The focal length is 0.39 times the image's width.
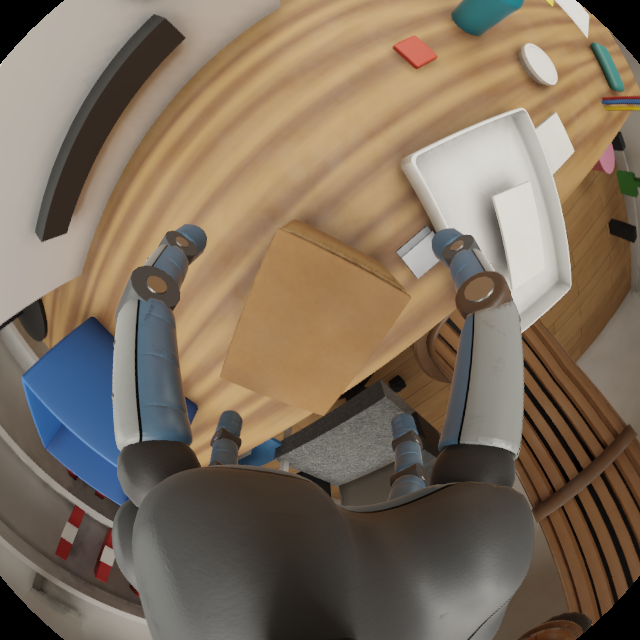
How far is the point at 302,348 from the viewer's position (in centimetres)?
21.2

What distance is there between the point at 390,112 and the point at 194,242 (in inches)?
9.58

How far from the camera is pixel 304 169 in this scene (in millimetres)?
225

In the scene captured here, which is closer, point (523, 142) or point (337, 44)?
point (337, 44)

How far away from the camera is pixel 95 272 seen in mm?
266

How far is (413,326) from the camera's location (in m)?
0.31

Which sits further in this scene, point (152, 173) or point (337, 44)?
point (152, 173)

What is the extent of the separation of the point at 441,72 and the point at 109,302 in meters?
0.56

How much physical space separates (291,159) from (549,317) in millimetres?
1848

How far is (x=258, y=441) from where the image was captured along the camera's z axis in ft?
1.41

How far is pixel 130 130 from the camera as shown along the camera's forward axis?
15.9cm

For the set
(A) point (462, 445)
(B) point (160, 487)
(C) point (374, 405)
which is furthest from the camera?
(C) point (374, 405)

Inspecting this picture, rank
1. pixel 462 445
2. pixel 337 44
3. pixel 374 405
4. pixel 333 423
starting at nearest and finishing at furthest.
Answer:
pixel 462 445 → pixel 337 44 → pixel 374 405 → pixel 333 423

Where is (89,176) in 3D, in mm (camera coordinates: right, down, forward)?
(-259, -161, 155)

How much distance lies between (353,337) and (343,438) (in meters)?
0.70

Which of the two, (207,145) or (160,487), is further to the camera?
(207,145)

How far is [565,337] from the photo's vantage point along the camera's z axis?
1.24 meters

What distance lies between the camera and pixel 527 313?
0.933ft

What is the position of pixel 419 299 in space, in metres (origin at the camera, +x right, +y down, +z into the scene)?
(0.126, -0.026, 0.295)

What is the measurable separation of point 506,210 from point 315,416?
4.874 ft

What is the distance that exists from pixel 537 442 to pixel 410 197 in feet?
2.34

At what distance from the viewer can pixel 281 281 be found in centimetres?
18.4

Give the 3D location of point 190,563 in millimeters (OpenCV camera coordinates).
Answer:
(-15, 28, 16)
